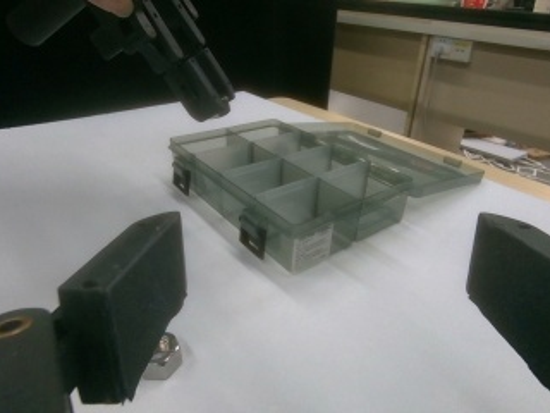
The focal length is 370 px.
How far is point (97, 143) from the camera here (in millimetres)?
451

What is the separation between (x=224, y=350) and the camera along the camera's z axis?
0.206 meters

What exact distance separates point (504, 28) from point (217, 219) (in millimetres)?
1511

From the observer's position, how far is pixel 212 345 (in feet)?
0.686

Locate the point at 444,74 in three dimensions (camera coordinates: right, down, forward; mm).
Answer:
(740, -574, 1591)

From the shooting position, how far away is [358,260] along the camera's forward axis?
27.4 cm

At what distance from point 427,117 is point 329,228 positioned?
1.687m

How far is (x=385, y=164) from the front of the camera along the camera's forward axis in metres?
0.420

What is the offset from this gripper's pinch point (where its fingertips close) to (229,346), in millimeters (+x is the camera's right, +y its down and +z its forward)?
(-39, 71, 96)

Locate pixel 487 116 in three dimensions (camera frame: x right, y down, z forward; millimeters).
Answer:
(897, -381, 1528)

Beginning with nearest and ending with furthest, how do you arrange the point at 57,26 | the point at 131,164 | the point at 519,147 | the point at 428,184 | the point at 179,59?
the point at 179,59, the point at 57,26, the point at 428,184, the point at 131,164, the point at 519,147

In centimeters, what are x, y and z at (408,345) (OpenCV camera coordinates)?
(7.7, 7.9, 21.0)

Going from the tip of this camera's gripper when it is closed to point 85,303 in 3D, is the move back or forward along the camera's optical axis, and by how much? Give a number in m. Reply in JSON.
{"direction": "back", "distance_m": 0.048}

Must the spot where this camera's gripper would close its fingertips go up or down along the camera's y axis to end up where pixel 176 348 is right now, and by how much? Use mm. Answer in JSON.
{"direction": "down", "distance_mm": 67}

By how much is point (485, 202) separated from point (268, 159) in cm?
21.6

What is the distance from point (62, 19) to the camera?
0.258 meters

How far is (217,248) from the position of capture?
0.285 metres

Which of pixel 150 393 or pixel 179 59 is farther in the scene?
pixel 179 59

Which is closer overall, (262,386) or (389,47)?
(262,386)

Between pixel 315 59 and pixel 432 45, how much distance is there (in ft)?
1.758

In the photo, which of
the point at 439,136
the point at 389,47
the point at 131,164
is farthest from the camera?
the point at 439,136

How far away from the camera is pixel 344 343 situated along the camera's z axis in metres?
0.211

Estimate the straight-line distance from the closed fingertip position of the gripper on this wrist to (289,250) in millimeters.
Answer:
138

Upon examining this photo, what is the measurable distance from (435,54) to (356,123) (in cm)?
119.8

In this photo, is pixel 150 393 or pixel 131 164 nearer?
pixel 150 393

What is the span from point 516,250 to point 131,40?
0.737ft

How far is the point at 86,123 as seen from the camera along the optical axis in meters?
0.511
